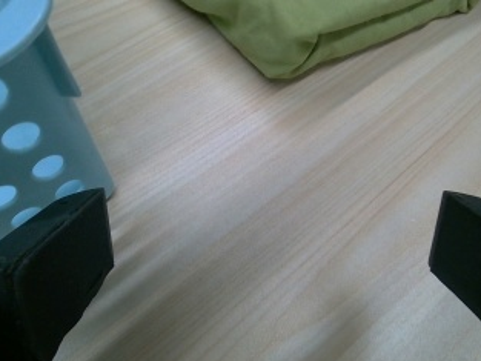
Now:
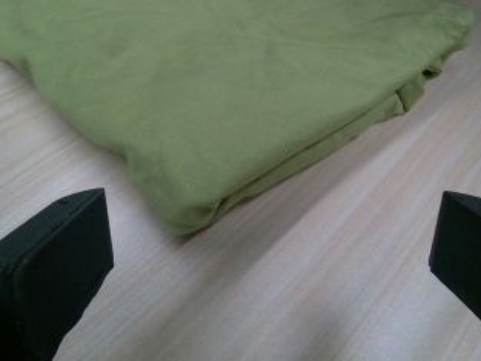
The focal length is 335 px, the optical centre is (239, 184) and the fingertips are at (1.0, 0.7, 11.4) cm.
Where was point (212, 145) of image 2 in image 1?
out of view
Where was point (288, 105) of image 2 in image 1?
out of view
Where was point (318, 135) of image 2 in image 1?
[395, 6]
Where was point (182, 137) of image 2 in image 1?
out of view
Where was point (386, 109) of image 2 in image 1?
[451, 1]
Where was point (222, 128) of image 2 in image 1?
out of view
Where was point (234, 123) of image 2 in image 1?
out of view
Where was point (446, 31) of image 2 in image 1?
out of view
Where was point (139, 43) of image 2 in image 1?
out of view
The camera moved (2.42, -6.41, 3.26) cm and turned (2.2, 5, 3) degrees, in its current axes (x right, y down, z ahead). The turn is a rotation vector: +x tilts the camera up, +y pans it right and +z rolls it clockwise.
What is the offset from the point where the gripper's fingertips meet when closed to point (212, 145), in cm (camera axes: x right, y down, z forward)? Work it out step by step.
In image 1: out of view, so can't triangulate
Depth ≈ 12.1 cm
Right of the camera = (x - centre x) × depth / focal length = (212 - 239) × 12.1 / 335 = -1.0 cm
Down from the camera = (y - centre y) × depth / focal length = (145 - 184) × 12.1 / 335 = -1.4 cm
From the fingertips = (right, down, depth) - fingertips = (-1.0, -1.4, 12.1) - (1.0, 0.7, 11.4) = (-2.0, -2.1, 0.7) cm
Would closing now pinch that exact spot? no
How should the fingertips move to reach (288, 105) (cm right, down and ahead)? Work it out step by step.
In image 1: out of view, so can't triangulate
Depth ≈ 14.0 cm
Right of the camera = (x - centre x) × depth / focal length = (288 - 239) × 14.0 / 335 = 2.0 cm
Down from the camera = (y - centre y) × depth / focal length = (105 - 184) × 14.0 / 335 = -3.3 cm
From the fingertips = (right, down, depth) - fingertips = (2.0, -3.3, 14.0) - (1.0, 0.7, 11.4) = (1.0, -4.0, 2.6) cm
Would closing now pinch that exact spot? no
